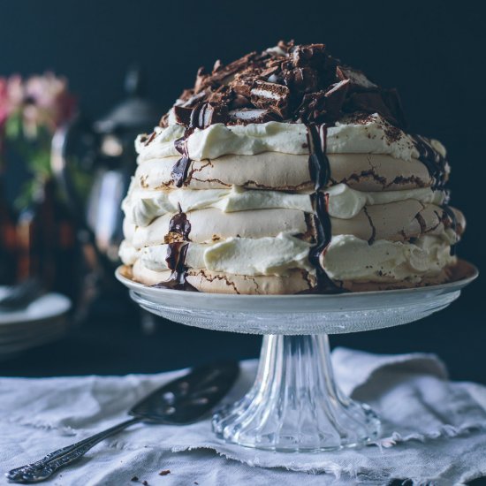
How far does the glass cake stand located at [297, 356] lie from the point of view of this shot? Write numbers in words. Ninety-four centimetres
Find the depth of the layered pavlova cake located at [287, 186]. Write numbers in words. Eighty-one centimetres
i need the depth for point [178, 192]
Write numbers in words. Eighty-four centimetres
Give the 3D distance separating the layered pavlova cake located at [287, 186] and the glass cake stand located at [297, 356]. Write numbers in words. Nineteen centimetres
What distance separates point [198, 377] from the camera? Write numbers in words. One hundred three centimetres
